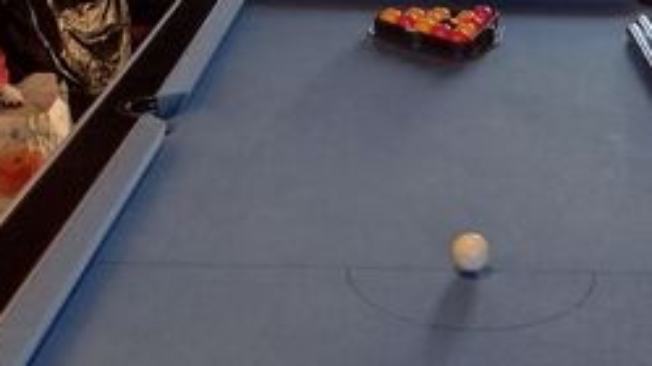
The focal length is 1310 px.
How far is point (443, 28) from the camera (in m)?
2.730
